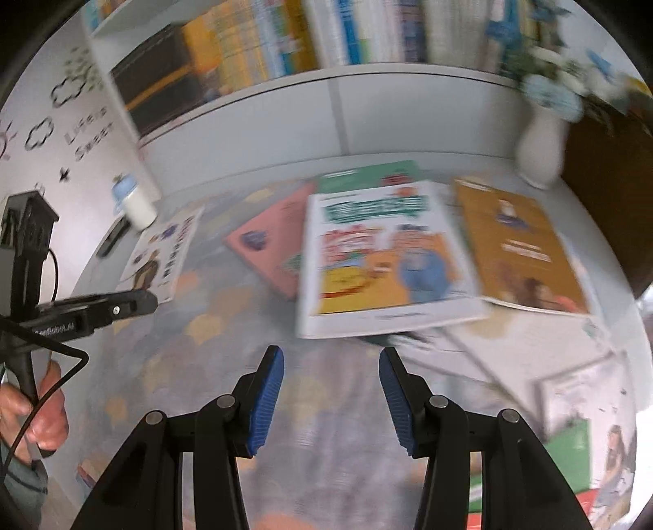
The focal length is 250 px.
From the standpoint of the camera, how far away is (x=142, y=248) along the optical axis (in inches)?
15.57

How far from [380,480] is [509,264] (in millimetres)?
239

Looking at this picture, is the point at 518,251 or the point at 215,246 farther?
the point at 215,246

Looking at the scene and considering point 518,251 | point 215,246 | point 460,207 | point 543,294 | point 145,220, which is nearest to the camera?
point 543,294

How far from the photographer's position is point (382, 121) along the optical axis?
382 millimetres

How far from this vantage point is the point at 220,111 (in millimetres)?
364

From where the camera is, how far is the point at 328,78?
1.047 feet

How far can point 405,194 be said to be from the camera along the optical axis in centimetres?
29.8

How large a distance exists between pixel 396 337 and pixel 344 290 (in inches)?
2.46

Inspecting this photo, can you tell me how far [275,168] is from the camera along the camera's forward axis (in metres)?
0.465

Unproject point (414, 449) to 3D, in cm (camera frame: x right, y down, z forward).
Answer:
(2.5, 4.8, 6.1)

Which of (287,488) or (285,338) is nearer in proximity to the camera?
(287,488)

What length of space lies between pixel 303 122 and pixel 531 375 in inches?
19.92

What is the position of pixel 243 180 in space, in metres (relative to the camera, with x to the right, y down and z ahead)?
(-0.177, -0.221, 0.461)

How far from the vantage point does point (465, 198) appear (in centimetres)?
28.2

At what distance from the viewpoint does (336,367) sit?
0.212m

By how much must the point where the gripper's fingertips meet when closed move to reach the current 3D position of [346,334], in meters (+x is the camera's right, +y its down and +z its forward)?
(0.013, 0.001, 0.075)

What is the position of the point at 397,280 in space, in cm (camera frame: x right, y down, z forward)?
(6.1, -0.8, 22.4)

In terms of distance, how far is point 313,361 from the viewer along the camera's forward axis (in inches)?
8.62

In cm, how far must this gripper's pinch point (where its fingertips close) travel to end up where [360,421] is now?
9.1

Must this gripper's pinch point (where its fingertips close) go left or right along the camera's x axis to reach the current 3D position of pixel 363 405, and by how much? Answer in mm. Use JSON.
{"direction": "right", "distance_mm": 26}

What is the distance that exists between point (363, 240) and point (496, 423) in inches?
8.81

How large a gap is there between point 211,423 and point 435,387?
179mm

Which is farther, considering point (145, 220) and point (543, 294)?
point (145, 220)

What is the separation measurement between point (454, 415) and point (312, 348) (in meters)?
0.171

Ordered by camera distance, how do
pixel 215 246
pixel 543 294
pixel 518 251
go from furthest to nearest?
pixel 215 246
pixel 518 251
pixel 543 294

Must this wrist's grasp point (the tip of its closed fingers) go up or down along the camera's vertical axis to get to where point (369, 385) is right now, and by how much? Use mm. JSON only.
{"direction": "down", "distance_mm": 44}
